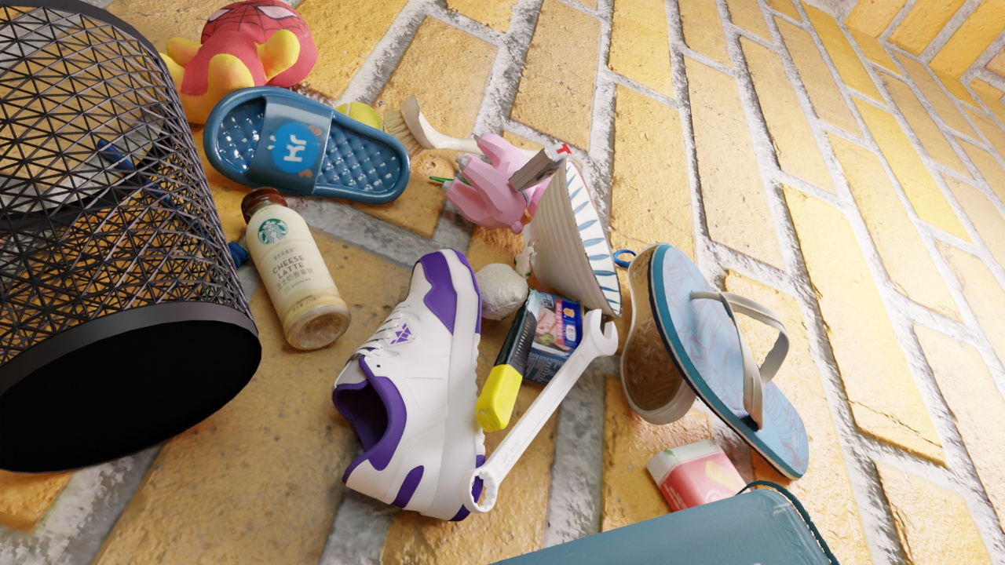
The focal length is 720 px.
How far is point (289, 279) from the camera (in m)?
0.609
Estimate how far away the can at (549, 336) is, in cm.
70.1
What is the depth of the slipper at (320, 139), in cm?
73.1
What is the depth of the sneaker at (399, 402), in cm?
58.4
